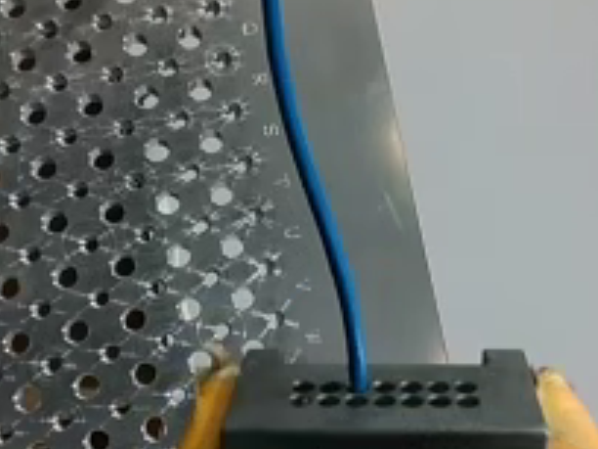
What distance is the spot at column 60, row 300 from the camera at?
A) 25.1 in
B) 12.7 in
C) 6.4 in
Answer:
B
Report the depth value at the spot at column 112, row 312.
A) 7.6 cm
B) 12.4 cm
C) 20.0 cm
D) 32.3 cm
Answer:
D
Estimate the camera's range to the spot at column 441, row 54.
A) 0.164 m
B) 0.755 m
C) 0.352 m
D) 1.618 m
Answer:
C
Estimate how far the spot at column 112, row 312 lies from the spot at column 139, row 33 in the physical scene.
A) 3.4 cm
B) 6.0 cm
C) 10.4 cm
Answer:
C
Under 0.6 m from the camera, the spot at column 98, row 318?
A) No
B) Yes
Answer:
B
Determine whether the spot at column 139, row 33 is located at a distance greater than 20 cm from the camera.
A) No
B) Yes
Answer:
B
